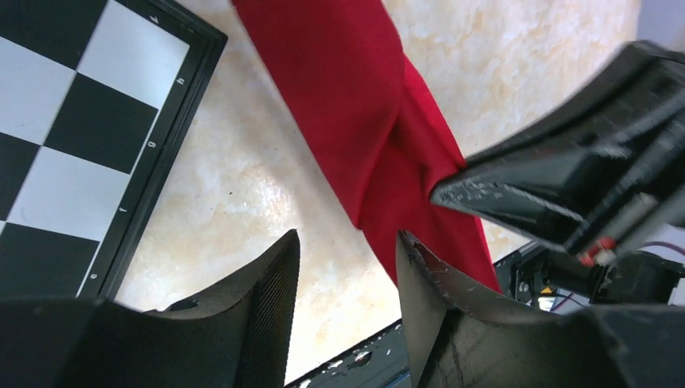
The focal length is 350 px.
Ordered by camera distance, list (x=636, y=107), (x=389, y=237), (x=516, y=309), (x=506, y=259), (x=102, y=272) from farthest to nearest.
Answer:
(x=506, y=259) → (x=389, y=237) → (x=102, y=272) → (x=636, y=107) → (x=516, y=309)

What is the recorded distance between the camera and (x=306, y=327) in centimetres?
28.3

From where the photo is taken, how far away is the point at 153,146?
17.6 centimetres

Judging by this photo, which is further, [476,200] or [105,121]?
[476,200]

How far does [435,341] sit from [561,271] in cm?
50.1

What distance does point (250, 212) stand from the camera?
23.5cm

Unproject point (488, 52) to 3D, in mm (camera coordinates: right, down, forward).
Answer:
(142, -142, 350)

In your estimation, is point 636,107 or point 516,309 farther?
point 636,107

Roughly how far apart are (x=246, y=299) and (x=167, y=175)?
0.133 m

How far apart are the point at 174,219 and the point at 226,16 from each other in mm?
123

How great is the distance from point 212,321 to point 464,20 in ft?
1.139

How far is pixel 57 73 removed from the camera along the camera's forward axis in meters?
0.148

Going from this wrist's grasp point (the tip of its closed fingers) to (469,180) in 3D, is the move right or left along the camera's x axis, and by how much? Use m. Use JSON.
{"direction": "right", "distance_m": 0.065}

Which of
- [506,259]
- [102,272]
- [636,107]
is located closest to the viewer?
[636,107]

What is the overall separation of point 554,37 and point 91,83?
18.65 inches

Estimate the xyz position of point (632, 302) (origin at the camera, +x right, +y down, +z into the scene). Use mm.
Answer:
(331, 127, 402)

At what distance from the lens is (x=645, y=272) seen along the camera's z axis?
0.403 meters

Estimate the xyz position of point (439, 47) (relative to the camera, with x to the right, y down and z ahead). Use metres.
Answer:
(0.081, -0.130, 0.308)

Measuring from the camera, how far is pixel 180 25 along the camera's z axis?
17.2 centimetres

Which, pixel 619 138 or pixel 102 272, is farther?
pixel 102 272

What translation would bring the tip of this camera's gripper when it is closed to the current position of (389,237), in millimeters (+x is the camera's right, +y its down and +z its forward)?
(28, 9, 83)

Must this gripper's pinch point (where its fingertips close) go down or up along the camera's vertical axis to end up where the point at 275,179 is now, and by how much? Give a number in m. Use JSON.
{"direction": "up", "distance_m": 0.030}

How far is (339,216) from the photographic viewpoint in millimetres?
280

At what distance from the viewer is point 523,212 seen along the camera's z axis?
197mm

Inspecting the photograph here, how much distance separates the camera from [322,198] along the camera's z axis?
267 mm

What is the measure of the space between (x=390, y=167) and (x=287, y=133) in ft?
0.257

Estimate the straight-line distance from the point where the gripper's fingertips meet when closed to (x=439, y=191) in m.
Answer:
0.073
